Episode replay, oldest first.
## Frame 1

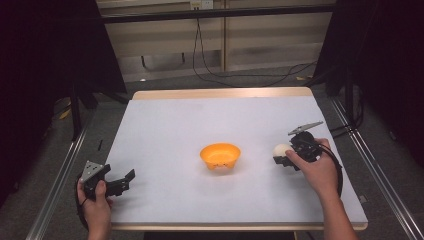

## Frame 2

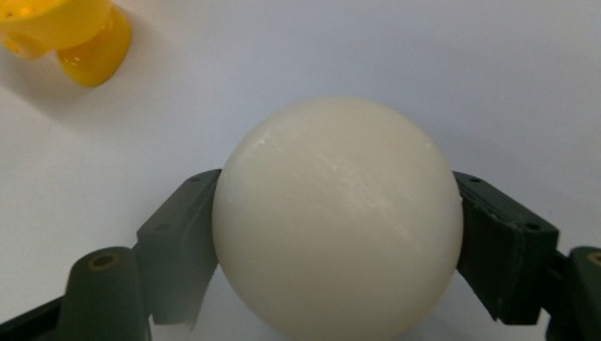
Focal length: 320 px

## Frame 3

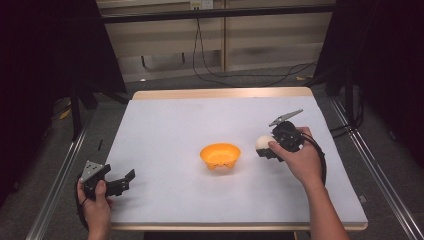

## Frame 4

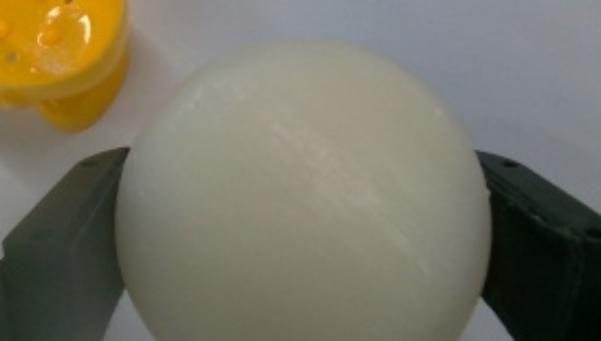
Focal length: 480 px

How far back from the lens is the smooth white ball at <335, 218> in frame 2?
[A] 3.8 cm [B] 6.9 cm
B
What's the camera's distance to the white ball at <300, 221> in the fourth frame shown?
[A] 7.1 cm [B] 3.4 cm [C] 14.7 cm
A
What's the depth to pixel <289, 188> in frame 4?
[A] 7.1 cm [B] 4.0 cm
A
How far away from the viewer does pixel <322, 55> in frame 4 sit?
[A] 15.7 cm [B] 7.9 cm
B
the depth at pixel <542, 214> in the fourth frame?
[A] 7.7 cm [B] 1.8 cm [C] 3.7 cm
A
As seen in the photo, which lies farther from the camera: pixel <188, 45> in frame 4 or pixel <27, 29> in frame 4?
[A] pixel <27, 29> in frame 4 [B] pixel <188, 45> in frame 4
B
